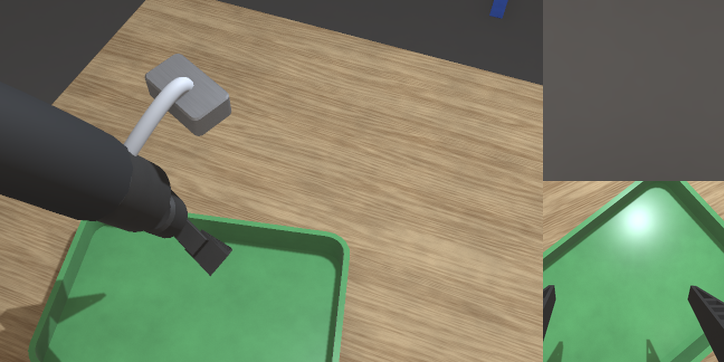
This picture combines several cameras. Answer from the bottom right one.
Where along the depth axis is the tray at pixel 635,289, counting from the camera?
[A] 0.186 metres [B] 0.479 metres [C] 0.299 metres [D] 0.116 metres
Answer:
[C]
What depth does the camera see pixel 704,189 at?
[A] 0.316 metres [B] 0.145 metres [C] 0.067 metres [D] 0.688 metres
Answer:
[A]
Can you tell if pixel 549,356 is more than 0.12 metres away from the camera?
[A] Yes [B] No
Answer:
[A]
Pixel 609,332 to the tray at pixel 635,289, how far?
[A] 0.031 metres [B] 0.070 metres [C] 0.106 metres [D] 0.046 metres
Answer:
[B]
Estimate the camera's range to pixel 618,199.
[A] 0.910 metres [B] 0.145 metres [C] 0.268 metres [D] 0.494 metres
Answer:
[C]
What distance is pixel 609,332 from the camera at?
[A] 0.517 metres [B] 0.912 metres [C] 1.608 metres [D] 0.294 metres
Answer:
[D]
